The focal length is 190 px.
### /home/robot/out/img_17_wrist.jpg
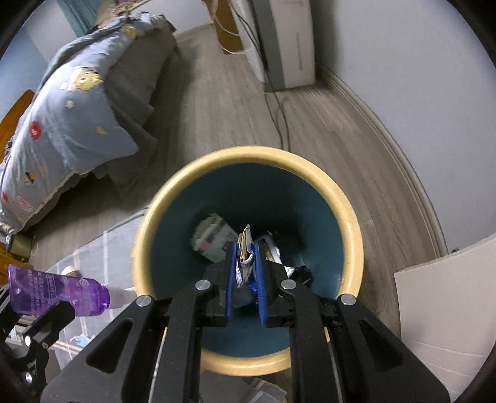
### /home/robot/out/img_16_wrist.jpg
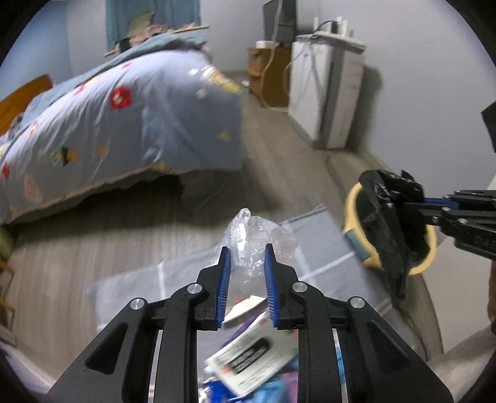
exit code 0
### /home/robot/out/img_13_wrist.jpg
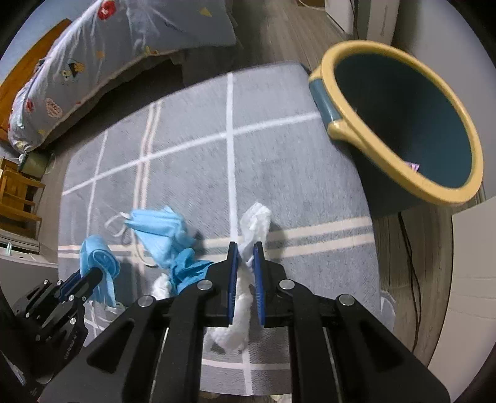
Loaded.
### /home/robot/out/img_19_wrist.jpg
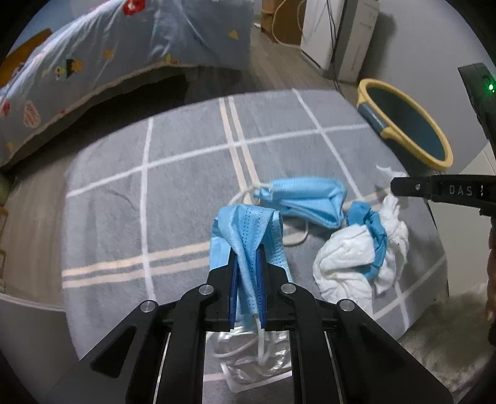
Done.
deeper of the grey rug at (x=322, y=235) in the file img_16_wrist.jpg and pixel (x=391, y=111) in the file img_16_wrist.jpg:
Pixel (x=391, y=111) in the file img_16_wrist.jpg
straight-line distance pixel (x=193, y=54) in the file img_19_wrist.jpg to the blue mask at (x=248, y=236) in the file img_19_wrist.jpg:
545mm
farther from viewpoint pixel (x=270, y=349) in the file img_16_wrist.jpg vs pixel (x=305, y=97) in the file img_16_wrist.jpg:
Pixel (x=305, y=97) in the file img_16_wrist.jpg
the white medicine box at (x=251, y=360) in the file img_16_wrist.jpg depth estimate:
178mm
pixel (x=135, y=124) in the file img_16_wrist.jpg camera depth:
439mm
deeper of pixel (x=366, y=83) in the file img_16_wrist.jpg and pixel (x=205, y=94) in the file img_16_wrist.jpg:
Pixel (x=366, y=83) in the file img_16_wrist.jpg
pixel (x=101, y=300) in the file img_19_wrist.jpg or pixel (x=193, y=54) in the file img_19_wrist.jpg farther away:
Pixel (x=193, y=54) in the file img_19_wrist.jpg
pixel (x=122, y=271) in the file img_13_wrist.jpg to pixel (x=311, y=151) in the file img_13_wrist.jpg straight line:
260mm
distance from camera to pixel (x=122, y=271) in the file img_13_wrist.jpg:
194mm
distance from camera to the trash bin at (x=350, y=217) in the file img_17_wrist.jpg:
168mm
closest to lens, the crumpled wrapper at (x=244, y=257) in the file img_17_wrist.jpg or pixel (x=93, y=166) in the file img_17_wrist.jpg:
The crumpled wrapper at (x=244, y=257) in the file img_17_wrist.jpg
